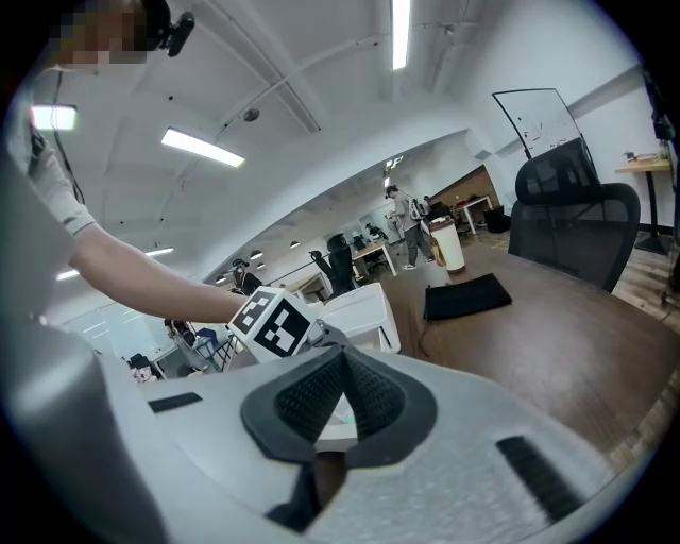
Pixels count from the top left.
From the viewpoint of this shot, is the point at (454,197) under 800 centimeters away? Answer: yes
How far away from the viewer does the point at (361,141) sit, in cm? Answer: 255.8 centimeters
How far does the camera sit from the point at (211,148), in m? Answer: 1.374 meters
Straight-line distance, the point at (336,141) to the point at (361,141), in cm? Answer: 49.6 centimeters
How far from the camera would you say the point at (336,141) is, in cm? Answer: 264.6 centimeters
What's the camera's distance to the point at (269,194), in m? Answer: 3.140 meters
